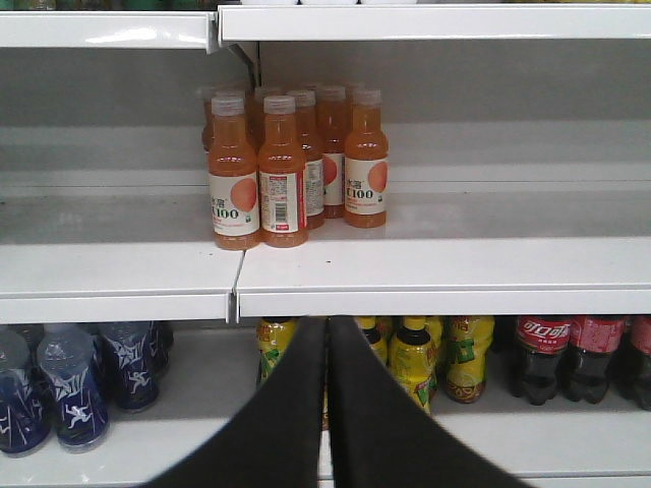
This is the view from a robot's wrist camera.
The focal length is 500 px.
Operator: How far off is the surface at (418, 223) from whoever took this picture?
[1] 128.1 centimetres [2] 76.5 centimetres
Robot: 2
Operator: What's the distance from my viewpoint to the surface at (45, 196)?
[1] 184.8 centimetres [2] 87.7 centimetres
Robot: 2
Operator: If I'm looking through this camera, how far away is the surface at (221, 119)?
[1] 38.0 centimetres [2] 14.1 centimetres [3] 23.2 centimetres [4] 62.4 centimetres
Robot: 4
